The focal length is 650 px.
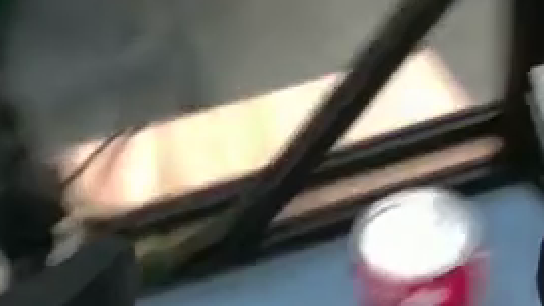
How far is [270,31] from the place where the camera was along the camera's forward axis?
2239 mm

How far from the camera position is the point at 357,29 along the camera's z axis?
7.092 ft

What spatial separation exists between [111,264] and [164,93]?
1971 millimetres

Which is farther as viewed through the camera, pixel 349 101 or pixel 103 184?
pixel 103 184

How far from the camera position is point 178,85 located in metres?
2.057

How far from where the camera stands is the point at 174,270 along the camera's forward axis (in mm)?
476

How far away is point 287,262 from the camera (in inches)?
18.75

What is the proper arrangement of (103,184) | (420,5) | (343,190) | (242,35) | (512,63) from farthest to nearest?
1. (242,35)
2. (103,184)
3. (343,190)
4. (512,63)
5. (420,5)

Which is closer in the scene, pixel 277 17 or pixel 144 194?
pixel 144 194

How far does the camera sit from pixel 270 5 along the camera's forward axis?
237.4 centimetres

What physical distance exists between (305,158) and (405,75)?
21.4 cm

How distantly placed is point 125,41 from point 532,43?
190.4cm

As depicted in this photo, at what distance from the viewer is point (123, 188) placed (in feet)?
1.825

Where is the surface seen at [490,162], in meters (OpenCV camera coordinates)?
(0.167, 0.007, 0.496)

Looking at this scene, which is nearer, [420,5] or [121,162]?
[420,5]

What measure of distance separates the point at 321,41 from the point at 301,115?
5.232 feet

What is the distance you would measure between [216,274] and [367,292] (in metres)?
0.175

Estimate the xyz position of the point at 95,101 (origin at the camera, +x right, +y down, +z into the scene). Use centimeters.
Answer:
(-55.9, -16.3, 207.4)

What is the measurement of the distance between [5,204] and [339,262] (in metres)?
0.227

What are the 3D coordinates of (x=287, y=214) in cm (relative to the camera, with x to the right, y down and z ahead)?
(1.1, 4.6, 49.2)

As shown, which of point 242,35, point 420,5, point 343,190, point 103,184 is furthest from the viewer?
point 242,35

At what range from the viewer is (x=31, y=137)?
0.407m

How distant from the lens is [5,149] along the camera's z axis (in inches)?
15.23
